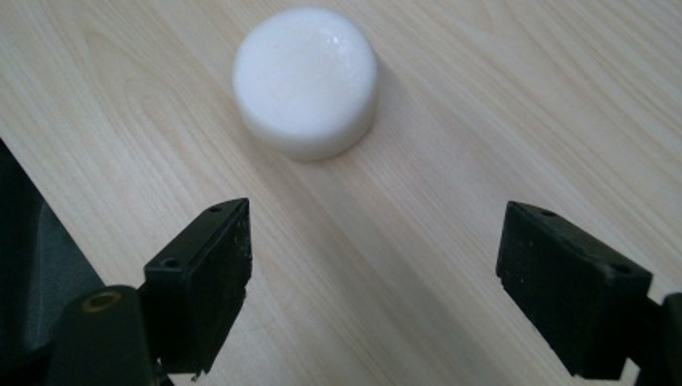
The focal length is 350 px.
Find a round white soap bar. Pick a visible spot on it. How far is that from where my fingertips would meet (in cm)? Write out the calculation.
Where the fingertips would meet: pixel (368, 213), depth ≈ 11.2 cm
Round white soap bar: pixel (306, 68), depth ≈ 14.9 cm
Forward = object depth - fingertip depth = 14.9 - 11.2 = 3.7 cm
Right of the fingertips ≈ -2.3 cm
Down from the fingertips ≈ -5.9 cm
Total distance = √(forward² + right² + down²) = √(3.7² + (-2.3)² + (-5.9)²) = 7.3 cm
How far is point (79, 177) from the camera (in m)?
0.179
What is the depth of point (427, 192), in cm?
17.4
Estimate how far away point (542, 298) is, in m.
0.080
